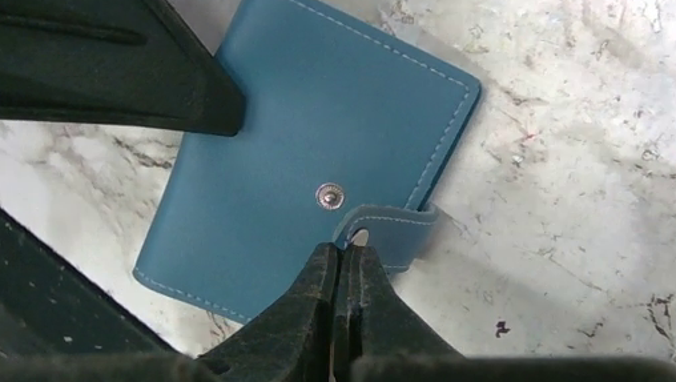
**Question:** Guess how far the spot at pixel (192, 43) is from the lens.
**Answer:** 6.4 inches

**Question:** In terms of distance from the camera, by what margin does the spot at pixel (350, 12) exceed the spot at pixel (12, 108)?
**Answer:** 1.5 inches

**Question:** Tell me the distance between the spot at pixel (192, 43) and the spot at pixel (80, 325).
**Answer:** 6.6 inches

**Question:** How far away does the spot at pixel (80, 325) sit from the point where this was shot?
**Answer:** 10.7 inches

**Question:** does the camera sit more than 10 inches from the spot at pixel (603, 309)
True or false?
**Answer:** false

